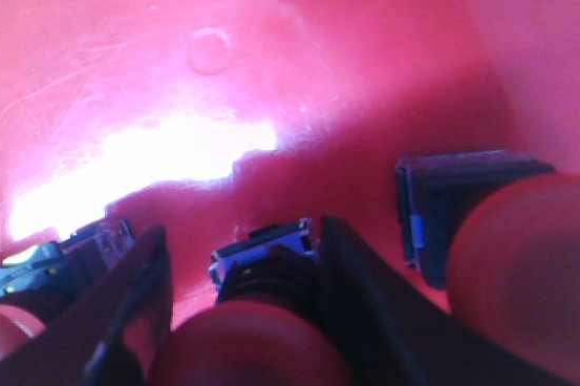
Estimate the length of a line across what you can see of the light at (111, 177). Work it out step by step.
Real span: about 9.4 cm
Edge pixels: (12, 214), (257, 123)
Span in the image = sqrt((257 - 12)^2 + (214 - 123)^2) = 261 px
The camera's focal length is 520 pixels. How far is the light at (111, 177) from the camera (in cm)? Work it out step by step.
Depth = focal length * real span / span in the image = 520 * 9.4 / 261 = 18.7 cm
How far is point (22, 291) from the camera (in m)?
0.137
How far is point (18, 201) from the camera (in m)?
0.185
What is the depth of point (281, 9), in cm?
16.7
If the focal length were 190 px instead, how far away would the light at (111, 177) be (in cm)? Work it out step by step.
Depth = focal length * real span / span in the image = 190 * 9.4 / 261 = 6.8 cm
